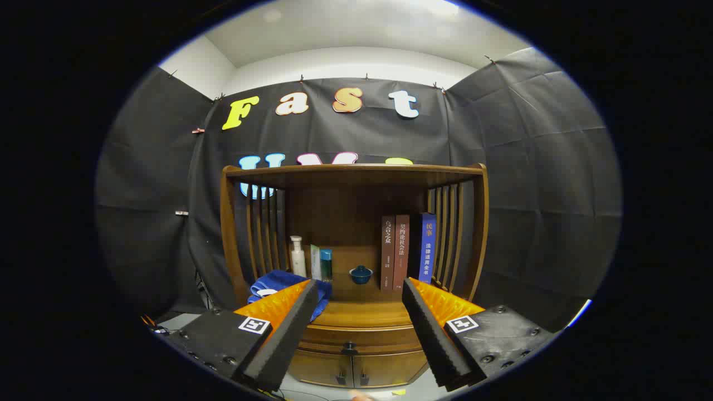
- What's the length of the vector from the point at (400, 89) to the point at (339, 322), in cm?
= 134.8
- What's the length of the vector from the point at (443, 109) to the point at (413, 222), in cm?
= 94.3
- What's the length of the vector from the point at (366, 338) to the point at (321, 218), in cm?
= 49.4
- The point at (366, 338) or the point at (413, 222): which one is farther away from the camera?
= point at (413, 222)
